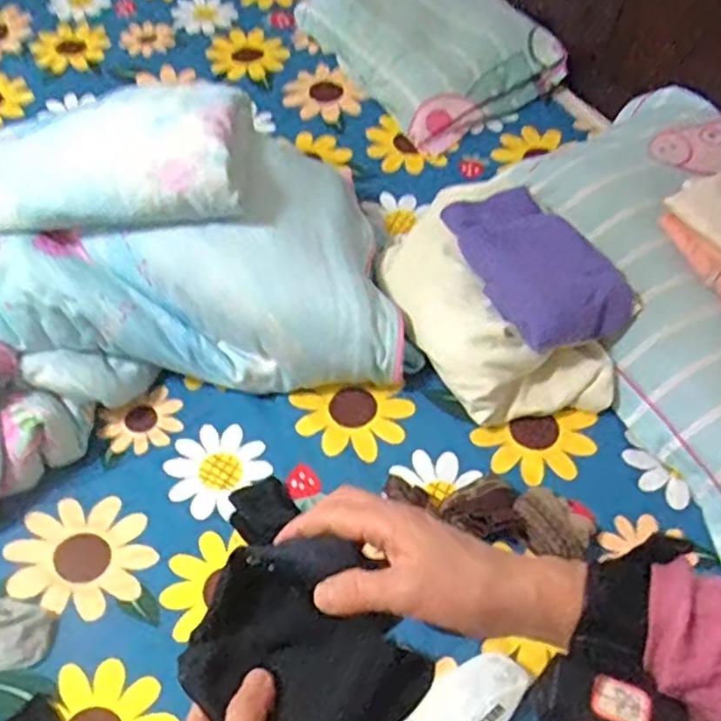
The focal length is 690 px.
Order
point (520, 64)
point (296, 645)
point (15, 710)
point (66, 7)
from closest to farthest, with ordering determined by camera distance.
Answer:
1. point (296, 645)
2. point (15, 710)
3. point (520, 64)
4. point (66, 7)

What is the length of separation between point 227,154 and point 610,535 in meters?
0.64

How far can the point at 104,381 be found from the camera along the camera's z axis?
88.3 cm

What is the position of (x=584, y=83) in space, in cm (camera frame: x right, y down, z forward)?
(41.9, -51.5, 131.1)

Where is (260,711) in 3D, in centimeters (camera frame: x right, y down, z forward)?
(-5.2, 18.2, 35.0)

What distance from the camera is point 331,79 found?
4.553 ft

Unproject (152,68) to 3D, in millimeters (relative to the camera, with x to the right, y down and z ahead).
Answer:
(-421, -590, 1428)

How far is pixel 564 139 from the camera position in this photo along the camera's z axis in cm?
126.2

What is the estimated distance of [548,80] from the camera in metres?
1.28

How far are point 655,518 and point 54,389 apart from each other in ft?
2.46

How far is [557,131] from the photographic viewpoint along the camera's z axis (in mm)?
1247

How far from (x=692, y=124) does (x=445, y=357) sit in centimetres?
56.3

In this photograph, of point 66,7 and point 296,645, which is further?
point 66,7

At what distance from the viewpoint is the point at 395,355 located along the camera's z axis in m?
0.89

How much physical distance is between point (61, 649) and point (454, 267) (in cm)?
66.5

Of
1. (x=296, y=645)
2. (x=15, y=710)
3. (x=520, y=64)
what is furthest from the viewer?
(x=520, y=64)

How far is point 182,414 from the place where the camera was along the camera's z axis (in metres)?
0.93

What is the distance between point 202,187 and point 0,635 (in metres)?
0.55

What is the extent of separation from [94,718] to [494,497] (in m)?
0.49

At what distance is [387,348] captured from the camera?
0.88 metres

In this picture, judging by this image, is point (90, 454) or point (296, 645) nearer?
point (296, 645)

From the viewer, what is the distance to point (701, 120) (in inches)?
42.06

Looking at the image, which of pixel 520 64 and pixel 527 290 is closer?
pixel 527 290
